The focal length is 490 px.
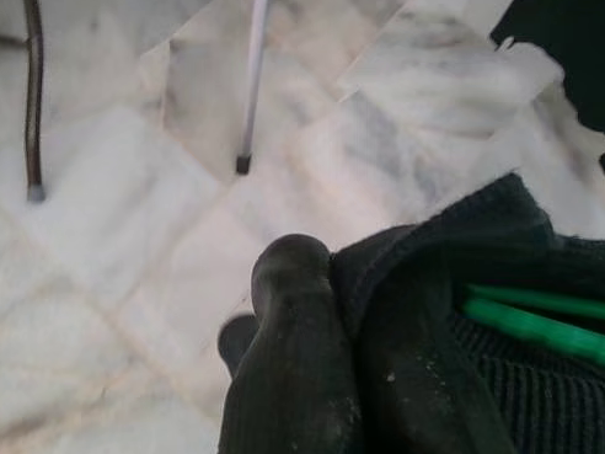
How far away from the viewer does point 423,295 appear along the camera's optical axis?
0.068 meters

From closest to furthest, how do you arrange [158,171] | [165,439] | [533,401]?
[533,401], [165,439], [158,171]

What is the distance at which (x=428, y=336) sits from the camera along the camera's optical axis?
0.062 metres

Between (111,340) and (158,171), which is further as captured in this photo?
(158,171)

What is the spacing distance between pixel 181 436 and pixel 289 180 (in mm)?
434

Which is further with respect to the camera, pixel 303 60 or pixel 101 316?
pixel 303 60

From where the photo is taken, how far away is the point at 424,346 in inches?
2.40

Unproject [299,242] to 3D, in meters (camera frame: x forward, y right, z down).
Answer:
(0.091, -0.001, 0.003)

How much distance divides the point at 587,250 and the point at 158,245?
72.8 cm

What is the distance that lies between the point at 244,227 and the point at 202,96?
10.26 inches

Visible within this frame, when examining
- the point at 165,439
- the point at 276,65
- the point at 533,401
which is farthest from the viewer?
the point at 276,65

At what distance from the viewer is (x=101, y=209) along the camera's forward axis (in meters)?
0.776

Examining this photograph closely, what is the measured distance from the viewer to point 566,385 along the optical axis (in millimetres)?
91

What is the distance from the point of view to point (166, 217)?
0.786 meters

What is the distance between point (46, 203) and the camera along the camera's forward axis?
76.8 centimetres

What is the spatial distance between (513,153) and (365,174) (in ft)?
0.953

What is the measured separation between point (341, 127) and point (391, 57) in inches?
7.82

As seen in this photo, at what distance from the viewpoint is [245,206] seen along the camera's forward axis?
0.814m

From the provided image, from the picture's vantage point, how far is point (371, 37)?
982mm

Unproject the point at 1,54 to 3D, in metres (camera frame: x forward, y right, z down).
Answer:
(0.860, -0.530, -0.303)

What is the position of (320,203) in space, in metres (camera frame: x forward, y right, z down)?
(0.834, 0.030, -0.039)

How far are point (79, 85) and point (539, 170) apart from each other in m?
0.843

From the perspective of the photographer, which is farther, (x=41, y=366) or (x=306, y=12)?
(x=306, y=12)
